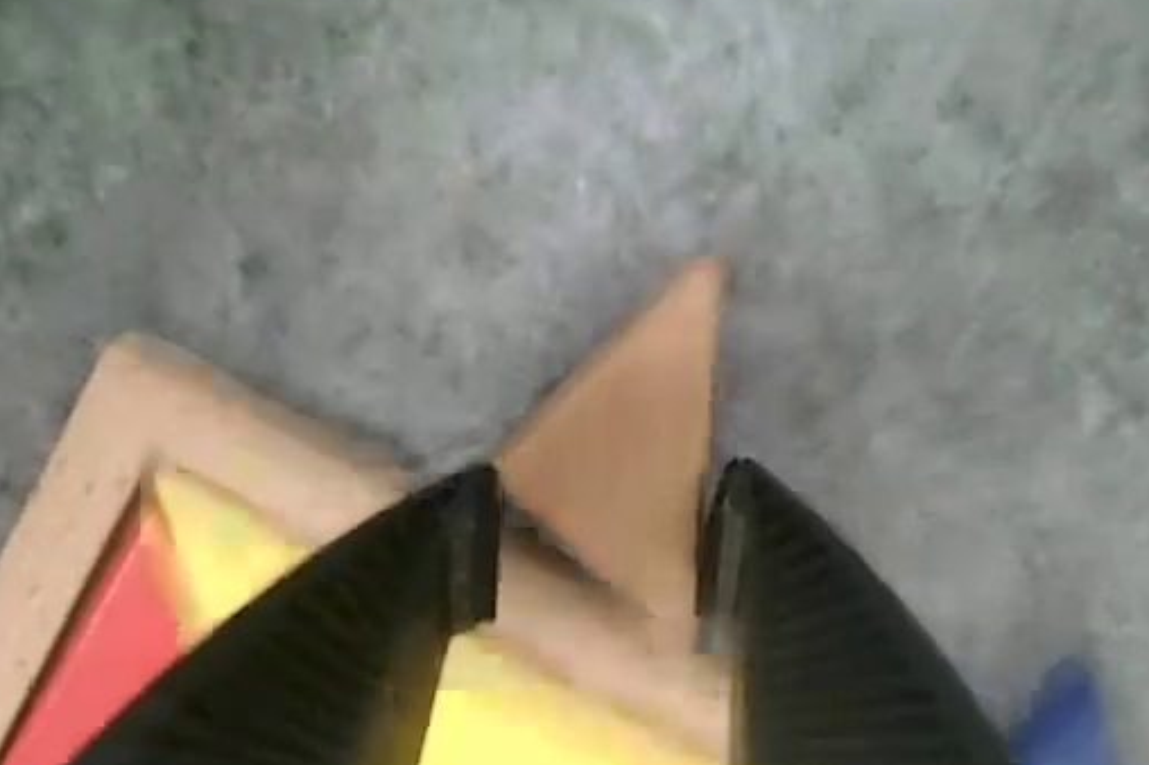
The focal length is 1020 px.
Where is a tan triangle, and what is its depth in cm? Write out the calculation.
Position in the image: (607, 462)
Edges: (525, 421), (709, 441)
Apparent size = √((709 - 525)² + (441 - 421)²) = 185 px
Real size ≈ 2.2 cm
Distance = focal length × real size / apparent size = 1020 × 2.2 / 185 = 12.1 cm
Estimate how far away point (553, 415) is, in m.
0.120
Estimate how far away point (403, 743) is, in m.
0.097
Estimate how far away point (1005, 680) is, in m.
0.139
